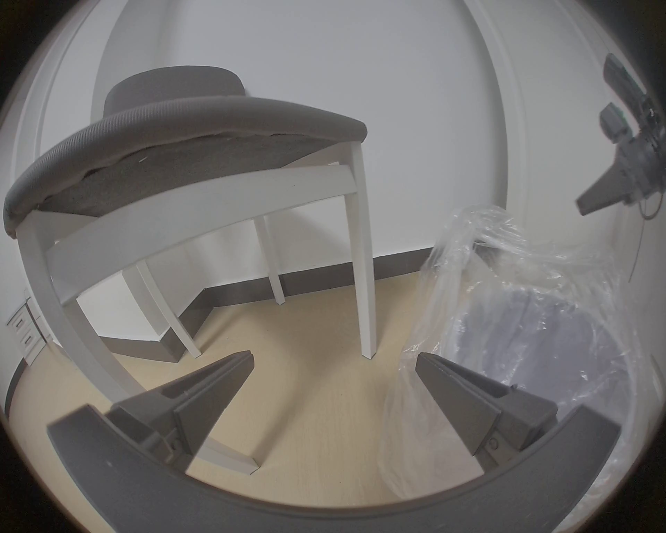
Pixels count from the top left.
1. Need depth of the point at <409, 130> from the camera.
A: 0.474 m
B: 0.672 m
A
2. camera to the point at <231, 260> distance pls
A: 0.591 m
B: 1.158 m
A
3. Which has the larger depth value, the point at <205, 311> or the point at <445, 151>?
A: the point at <445, 151>
B: the point at <205, 311>
B
4. Compared with the point at <249, 260>, is the point at <263, 222> closer to the camera?
A: No
B: Yes
B
